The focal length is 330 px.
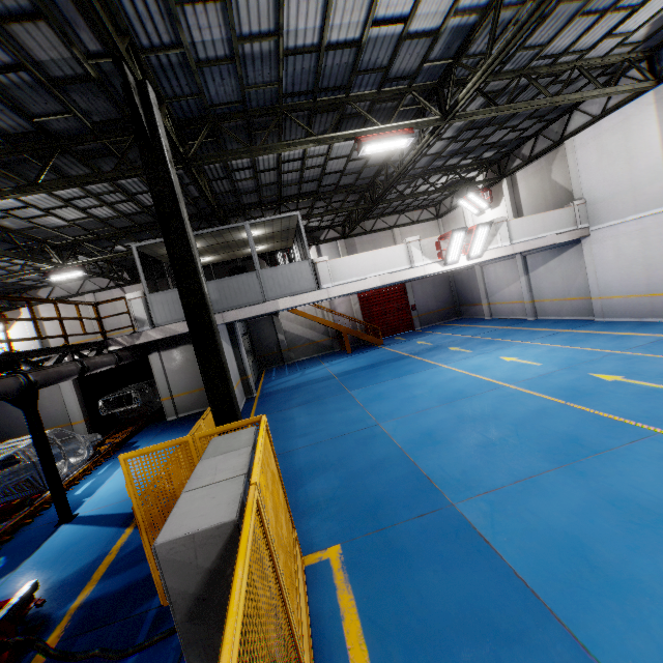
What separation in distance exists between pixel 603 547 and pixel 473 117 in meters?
10.9

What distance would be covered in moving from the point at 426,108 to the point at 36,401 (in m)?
13.6

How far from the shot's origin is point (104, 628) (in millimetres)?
4527

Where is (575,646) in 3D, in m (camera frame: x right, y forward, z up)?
(2.24, 3.04, -2.89)

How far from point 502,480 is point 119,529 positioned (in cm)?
767

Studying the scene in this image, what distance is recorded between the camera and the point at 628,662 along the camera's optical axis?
2838 millimetres

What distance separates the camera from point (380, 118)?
437 inches

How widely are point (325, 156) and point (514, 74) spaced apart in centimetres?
655

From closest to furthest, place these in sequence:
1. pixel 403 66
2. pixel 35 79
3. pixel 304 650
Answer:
pixel 304 650 < pixel 35 79 < pixel 403 66

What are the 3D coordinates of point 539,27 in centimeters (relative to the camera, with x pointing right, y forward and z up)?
(526, 839, 770)

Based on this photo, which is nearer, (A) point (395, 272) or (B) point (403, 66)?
(B) point (403, 66)

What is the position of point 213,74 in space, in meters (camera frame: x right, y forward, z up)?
(-2.64, 7.45, 5.78)

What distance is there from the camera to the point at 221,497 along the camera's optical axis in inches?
110

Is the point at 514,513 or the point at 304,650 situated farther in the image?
the point at 514,513

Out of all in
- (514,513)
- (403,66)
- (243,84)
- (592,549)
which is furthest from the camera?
(403,66)

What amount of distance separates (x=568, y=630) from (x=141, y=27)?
1048 cm

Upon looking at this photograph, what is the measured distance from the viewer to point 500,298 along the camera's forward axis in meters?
21.3

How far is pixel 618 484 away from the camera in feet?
16.0

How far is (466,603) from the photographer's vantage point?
3676 millimetres

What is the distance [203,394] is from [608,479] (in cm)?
1512

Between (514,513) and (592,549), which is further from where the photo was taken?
(514,513)

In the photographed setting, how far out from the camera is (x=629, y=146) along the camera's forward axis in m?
12.1

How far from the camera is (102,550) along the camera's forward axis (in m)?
6.38
